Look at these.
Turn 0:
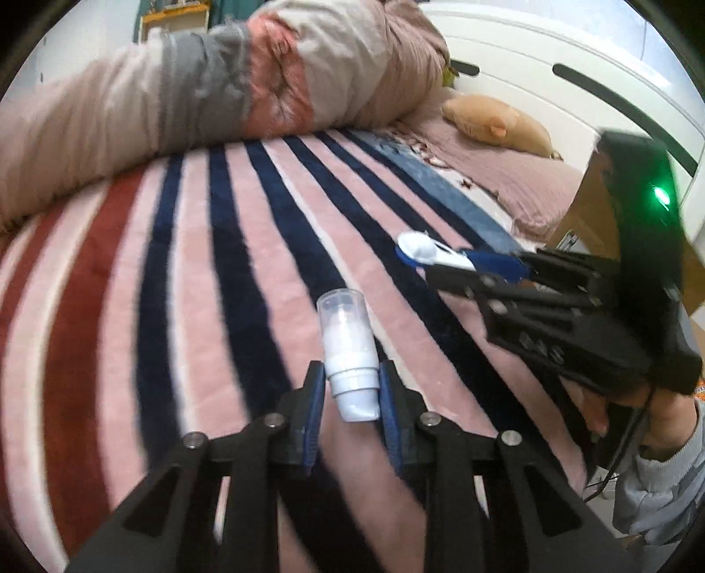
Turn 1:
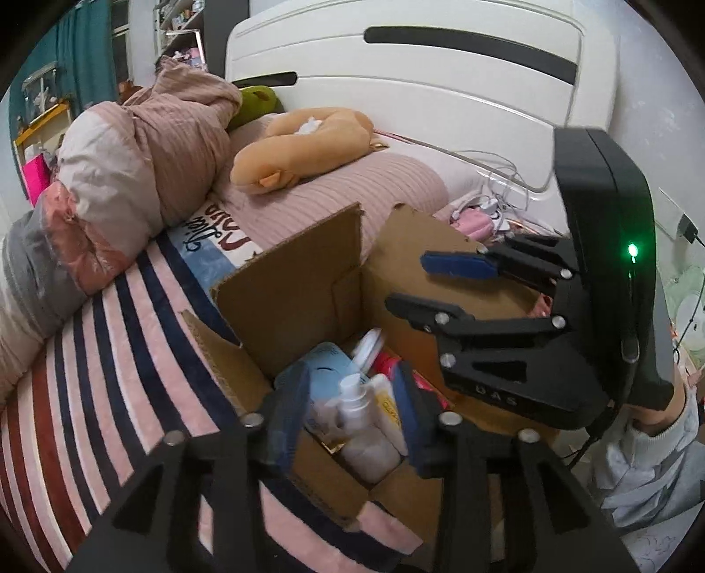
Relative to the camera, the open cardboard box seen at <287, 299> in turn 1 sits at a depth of 20.9 centimeters.
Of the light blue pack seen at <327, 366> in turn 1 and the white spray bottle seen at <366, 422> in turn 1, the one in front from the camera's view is the white spray bottle.
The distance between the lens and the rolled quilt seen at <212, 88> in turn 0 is 27.5 centimeters.
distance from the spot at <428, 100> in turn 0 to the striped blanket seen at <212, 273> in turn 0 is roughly 61.5 centimeters
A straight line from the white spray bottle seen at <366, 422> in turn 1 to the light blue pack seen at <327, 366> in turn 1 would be 7.4 centimeters long.
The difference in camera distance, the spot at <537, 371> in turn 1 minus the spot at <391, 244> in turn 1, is -14.3 centimeters.
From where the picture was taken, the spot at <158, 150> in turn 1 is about 35.2 centimeters away.
